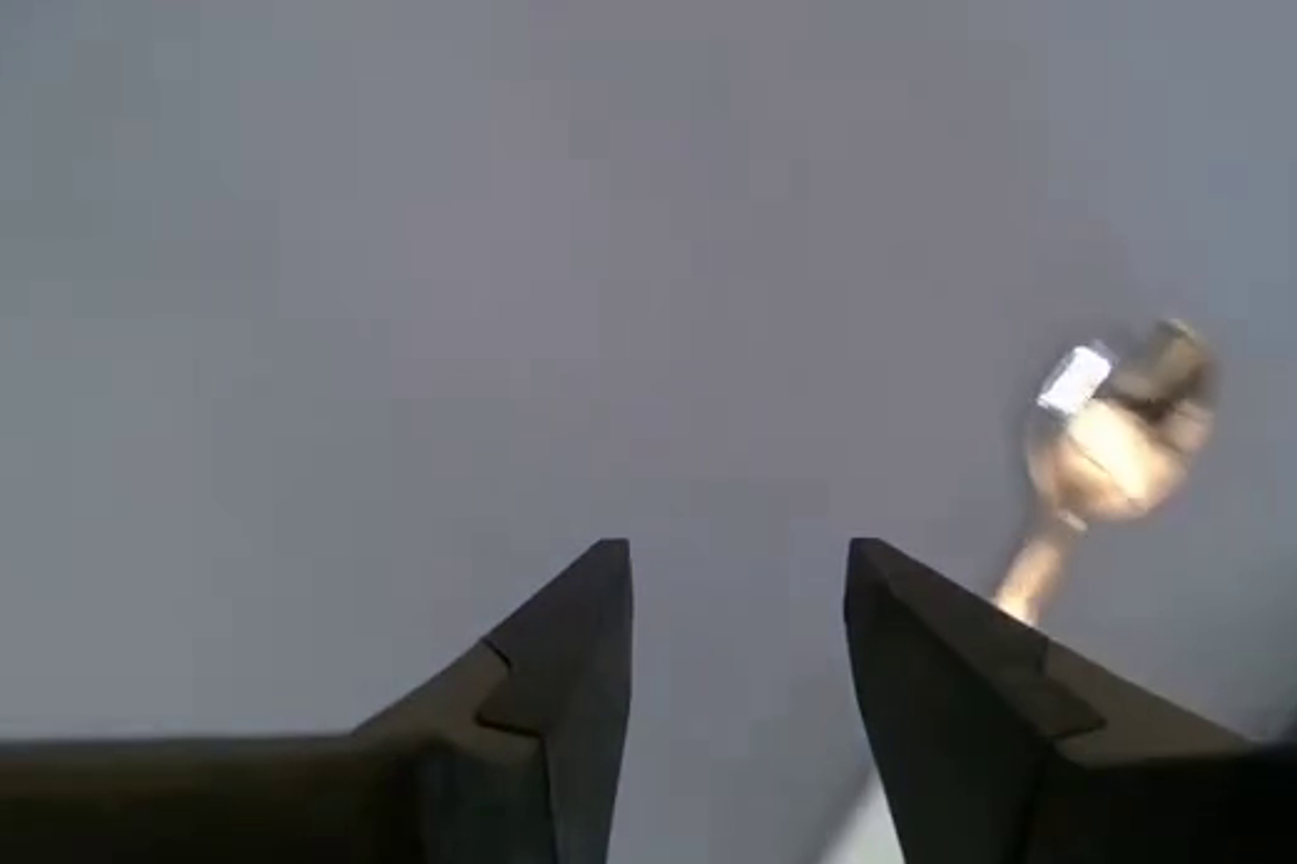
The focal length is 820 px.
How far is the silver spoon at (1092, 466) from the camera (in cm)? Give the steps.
Real size ≈ 3.2 cm
Edges: (1032, 406), (1141, 515)
Apparent size = √((1141 - 1032)² + (515 - 406)²) = 154 px
Distance = focal length × real size / apparent size = 820 × 3.2 / 154 = 17.0 cm
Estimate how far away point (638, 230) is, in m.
0.179
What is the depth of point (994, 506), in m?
0.174
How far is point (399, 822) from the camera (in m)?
0.036
